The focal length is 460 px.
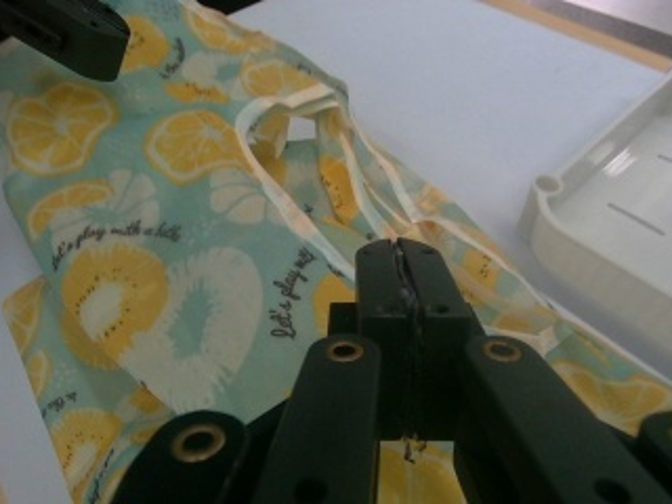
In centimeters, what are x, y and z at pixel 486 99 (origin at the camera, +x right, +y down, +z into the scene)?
(11.7, -11.8, 34.9)

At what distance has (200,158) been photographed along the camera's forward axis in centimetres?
19.8

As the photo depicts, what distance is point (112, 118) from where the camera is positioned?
0.215 m

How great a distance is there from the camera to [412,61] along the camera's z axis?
386 mm

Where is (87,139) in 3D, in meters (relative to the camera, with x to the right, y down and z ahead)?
(-0.113, -0.051, 0.212)

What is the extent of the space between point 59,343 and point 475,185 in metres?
0.255

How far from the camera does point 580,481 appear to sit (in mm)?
46

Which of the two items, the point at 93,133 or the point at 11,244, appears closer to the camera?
the point at 93,133

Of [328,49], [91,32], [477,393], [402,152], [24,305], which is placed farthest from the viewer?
[328,49]

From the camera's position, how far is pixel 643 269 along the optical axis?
0.804 feet

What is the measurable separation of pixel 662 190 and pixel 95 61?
0.316 metres

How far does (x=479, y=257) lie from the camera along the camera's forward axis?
0.744 ft

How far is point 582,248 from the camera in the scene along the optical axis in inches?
8.56

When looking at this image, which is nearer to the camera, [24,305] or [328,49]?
[24,305]

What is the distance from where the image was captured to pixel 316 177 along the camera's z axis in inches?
9.75

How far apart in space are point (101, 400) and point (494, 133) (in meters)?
0.293

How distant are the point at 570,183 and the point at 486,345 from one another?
8.94 inches
